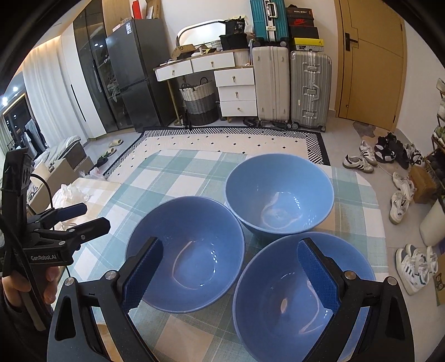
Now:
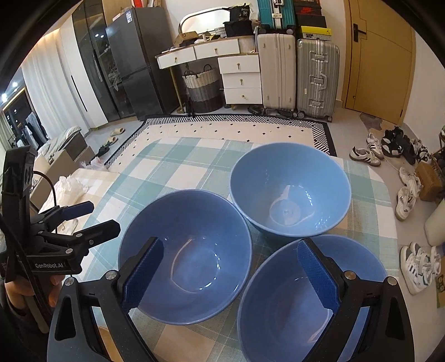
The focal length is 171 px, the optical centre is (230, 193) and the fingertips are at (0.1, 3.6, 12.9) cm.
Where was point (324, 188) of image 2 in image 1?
[311, 193]
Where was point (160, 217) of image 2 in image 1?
[163, 221]
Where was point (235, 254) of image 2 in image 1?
[230, 252]
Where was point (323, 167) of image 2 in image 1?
[309, 174]
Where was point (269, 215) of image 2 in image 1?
[262, 217]
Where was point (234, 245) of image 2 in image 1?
[229, 244]
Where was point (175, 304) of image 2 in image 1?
[178, 298]
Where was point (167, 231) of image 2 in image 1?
[167, 233]
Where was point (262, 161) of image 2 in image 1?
[256, 171]
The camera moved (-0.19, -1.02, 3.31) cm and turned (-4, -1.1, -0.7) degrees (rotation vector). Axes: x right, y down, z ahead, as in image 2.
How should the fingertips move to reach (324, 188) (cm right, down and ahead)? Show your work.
Match in image 1: (311, 193)
Lens distortion: too large to triangulate
Estimated depth: about 25.5 cm
Right of the camera: about 15.8 cm
Down from the camera: about -0.9 cm
From the fingertips = (right, down, depth) - fingertips = (15.8, -0.9, 25.5) - (0.1, 3.6, 12.9) = (15.7, -4.5, 12.6) cm
Between the fingers? no
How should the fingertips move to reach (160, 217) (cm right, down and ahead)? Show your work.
Match in image 1: (163, 221)
Lens distortion: small
Corrected for the turn = (163, 221) rotated by (4, 1.1, 0.7) degrees = (167, 208)
Parallax in y = 208 - 217 = -9 px, too small to triangulate
Estimated depth: about 24.1 cm
Right of the camera: about -10.6 cm
Down from the camera: about 3.7 cm
From the fingertips = (right, down, depth) - fingertips = (-10.6, 3.7, 24.1) - (0.1, 3.6, 12.9) = (-10.7, 0.1, 11.2) cm
Between the fingers? no
